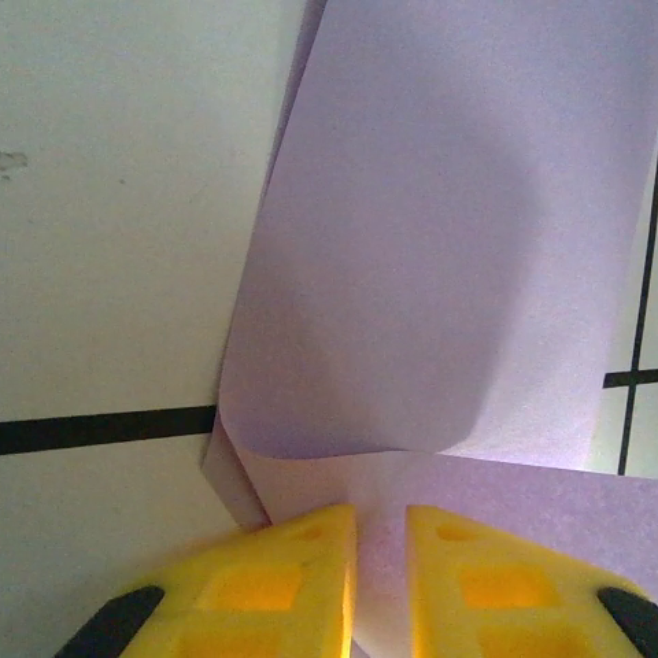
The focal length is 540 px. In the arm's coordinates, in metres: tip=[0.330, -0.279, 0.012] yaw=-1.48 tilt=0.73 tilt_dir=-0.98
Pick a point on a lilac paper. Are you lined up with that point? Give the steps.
Lilac paper: at (428, 300)
Where the gripper would land, going straight down: (372, 526)
Error right in the image ≈ 0.014 m
Error up in the image ≈ 0.038 m
Image right, in the arm's axes = (cos(yaw), sin(yaw)) = (cos(-1.48), sin(-1.48)) = (0.091, -0.996)
Image up, in the arm's axes = (-sin(yaw), cos(yaw)) = (0.996, 0.091)
Move = error right · image right + error up · image up = 0.014 · (0.091, -0.996) + 0.038 · (0.996, 0.091) = (0.039, -0.010) m
Target = tip + move = (0.330, -0.279) + (0.039, -0.010) = (0.369, -0.289) m
Distance to move = √(0.039² + (-0.010)²) = 0.040 m
Lined up (within 0.02 m)? 0.040 ≥ 0.02, so no
